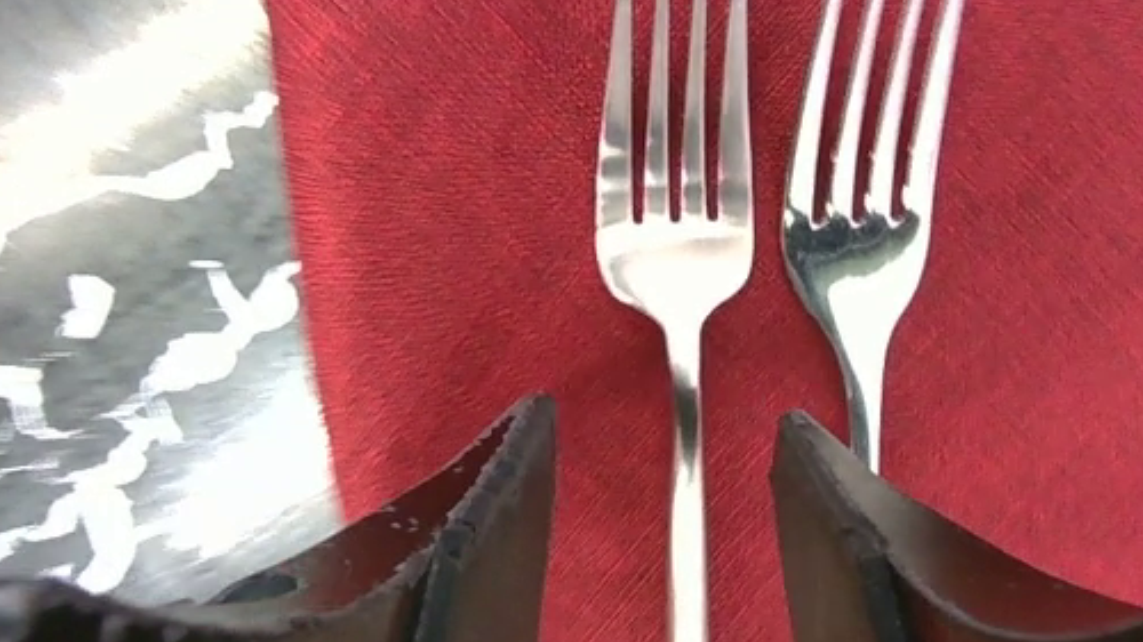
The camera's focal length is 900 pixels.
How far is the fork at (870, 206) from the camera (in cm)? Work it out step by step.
Real size ≈ 2.7 cm
Endpoints: (787, 194), (932, 216)
Apparent size = √((932 - 787)² + (216 - 194)²) = 147 px
Distance from the camera = focal length · real size / apparent size = 900 · 2.7 / 147 = 16.5 cm
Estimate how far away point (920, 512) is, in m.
0.095
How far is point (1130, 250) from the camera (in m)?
0.164
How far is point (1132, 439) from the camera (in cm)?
17.3
